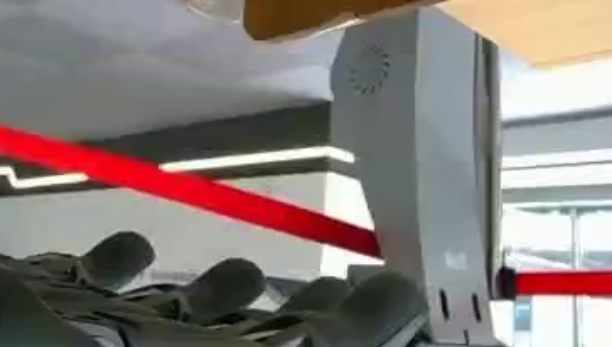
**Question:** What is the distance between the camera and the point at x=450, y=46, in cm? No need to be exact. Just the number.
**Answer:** 143

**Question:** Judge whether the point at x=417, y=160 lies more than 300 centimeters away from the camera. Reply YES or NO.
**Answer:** NO

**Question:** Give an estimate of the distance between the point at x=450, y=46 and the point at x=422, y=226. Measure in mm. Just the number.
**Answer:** 385

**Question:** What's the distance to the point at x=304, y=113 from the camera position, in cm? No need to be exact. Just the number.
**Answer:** 364

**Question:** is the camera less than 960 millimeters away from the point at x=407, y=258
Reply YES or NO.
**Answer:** NO

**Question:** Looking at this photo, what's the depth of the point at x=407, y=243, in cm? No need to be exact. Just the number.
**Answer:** 127

